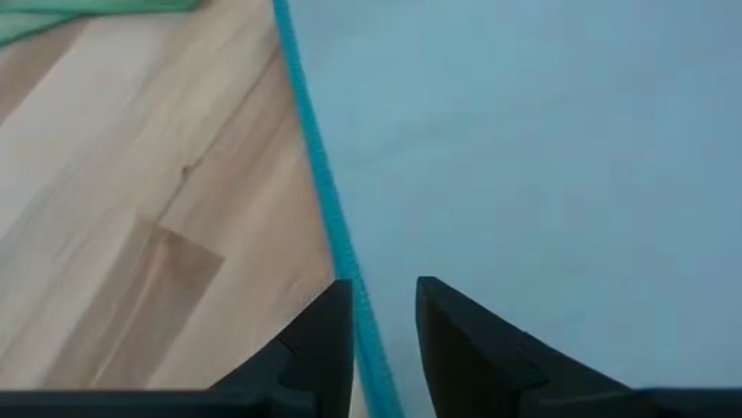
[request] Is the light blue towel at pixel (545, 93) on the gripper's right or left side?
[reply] Right.
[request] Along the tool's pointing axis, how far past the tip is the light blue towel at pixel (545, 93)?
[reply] 7.8 centimeters.
